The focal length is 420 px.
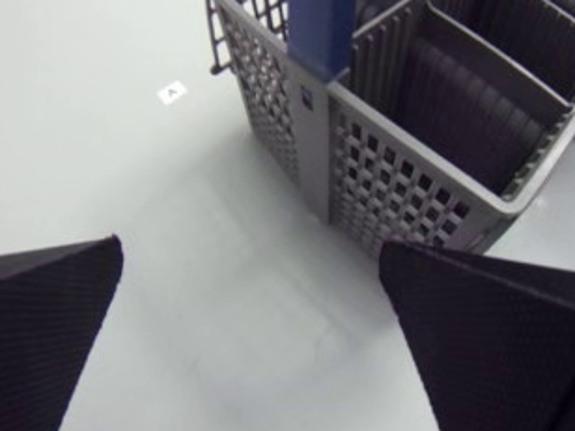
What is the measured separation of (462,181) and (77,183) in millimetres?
234

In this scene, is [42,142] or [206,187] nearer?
[206,187]

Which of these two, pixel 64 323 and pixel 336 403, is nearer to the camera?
pixel 64 323

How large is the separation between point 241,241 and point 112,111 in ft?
0.452

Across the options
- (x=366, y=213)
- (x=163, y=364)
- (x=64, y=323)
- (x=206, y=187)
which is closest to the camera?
(x=64, y=323)

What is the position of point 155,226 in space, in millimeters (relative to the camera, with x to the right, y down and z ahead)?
(-75, 8, 236)

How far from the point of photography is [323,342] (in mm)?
204

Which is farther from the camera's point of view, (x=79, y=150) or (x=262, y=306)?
(x=79, y=150)

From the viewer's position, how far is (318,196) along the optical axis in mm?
201

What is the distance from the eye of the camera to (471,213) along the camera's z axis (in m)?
0.111

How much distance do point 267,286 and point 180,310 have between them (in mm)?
48

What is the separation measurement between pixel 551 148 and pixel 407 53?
0.081 metres

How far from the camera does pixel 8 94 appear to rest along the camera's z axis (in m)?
0.292

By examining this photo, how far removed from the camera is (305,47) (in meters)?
0.115

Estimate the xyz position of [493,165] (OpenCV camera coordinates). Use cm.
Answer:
(8.8, -1.8, 16.4)

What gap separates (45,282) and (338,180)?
127 mm

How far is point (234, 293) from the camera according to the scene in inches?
8.57

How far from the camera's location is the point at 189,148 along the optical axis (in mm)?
255

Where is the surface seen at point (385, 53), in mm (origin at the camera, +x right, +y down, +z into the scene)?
(40, -62, 154)

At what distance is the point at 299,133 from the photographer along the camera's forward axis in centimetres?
16.4

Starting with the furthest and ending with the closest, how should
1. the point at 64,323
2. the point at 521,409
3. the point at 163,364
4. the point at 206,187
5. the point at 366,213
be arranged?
the point at 206,187
the point at 163,364
the point at 366,213
the point at 64,323
the point at 521,409

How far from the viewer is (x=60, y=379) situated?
2.81 inches

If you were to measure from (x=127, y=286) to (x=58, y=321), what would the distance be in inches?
6.22
